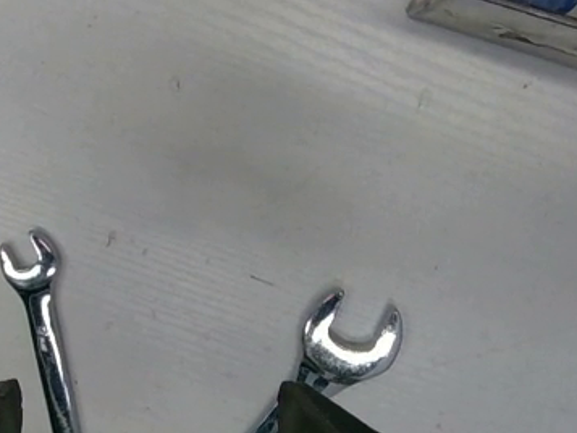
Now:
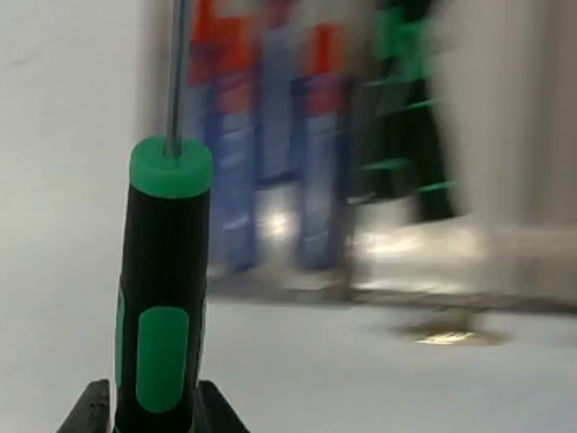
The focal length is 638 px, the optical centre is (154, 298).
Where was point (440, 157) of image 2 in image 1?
out of view
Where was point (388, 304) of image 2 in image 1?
out of view
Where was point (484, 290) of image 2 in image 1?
out of view
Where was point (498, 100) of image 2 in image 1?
out of view
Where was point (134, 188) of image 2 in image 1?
moved
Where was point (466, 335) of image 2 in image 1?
out of view
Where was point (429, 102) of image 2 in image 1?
out of view
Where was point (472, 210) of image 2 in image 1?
out of view
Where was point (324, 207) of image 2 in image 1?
out of view
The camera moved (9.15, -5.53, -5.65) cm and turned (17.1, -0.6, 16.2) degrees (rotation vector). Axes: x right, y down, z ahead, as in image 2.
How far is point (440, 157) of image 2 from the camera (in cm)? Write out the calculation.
Match in image 1: out of view, so can't triangulate
Depth: about 27.3 cm
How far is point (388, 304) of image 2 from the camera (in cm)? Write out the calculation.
Match in image 1: out of view, so can't triangulate
Depth: about 28.0 cm
